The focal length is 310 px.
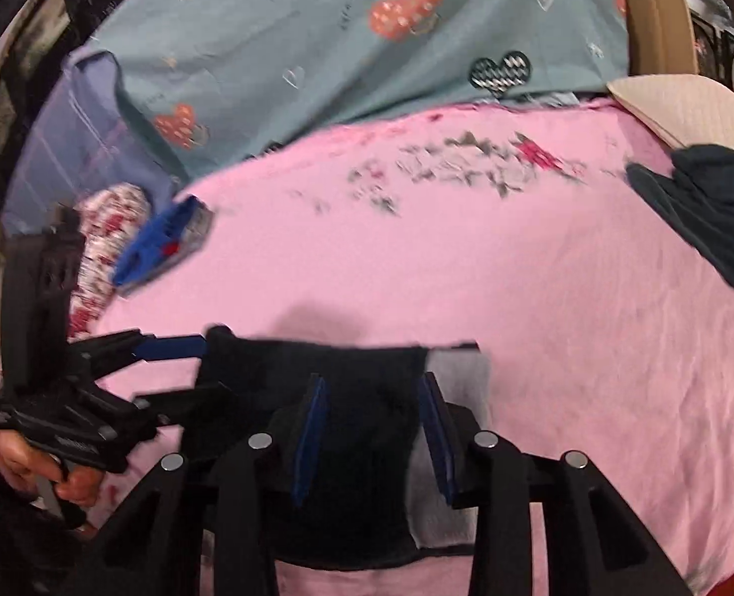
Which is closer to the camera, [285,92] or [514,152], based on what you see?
[514,152]

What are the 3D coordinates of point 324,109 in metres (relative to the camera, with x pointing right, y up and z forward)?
(-0.092, 0.394, 0.556)

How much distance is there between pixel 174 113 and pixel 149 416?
770 mm

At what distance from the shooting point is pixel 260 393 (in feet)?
0.67

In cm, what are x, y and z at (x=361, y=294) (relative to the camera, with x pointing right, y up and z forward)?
(-0.6, 0.3, 30.8)

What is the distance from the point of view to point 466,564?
122 millimetres

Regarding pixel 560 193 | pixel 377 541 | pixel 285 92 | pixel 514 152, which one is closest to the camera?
pixel 377 541

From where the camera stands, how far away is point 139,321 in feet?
1.47

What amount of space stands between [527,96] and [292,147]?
50.7cm

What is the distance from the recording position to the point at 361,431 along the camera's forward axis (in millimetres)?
154

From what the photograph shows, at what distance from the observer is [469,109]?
1.644ft

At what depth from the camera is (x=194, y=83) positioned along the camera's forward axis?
0.50 meters

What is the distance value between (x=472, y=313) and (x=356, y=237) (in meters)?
0.18

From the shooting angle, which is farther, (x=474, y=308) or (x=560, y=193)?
(x=560, y=193)

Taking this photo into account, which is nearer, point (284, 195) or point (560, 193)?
point (560, 193)

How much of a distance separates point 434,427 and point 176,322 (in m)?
0.43

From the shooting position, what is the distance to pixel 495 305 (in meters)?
0.25

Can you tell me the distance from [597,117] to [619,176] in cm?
20.7

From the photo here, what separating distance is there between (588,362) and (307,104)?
2.148 feet

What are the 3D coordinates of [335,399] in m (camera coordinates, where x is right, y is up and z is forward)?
(-0.019, -0.059, 0.173)

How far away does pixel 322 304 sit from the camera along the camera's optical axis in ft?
1.04

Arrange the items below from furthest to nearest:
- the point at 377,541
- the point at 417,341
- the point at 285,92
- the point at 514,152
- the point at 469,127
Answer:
the point at 285,92 → the point at 469,127 → the point at 514,152 → the point at 417,341 → the point at 377,541

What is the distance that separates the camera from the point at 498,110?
47.8 cm
